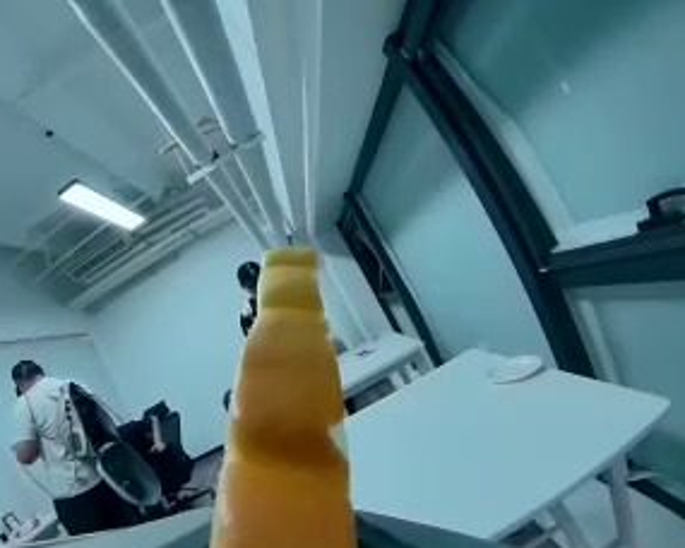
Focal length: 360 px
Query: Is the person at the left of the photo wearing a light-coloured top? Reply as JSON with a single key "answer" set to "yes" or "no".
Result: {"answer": "yes"}
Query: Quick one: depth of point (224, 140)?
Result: 168 cm
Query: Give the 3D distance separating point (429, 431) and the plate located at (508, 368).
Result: 28 cm
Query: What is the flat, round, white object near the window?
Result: A plate
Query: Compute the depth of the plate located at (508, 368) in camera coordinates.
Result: 91 cm
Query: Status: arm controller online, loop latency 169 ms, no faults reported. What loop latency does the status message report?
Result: The reported loop latency is 169 ms.
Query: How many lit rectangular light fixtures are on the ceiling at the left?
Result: One
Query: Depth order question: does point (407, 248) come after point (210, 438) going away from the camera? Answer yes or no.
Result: no
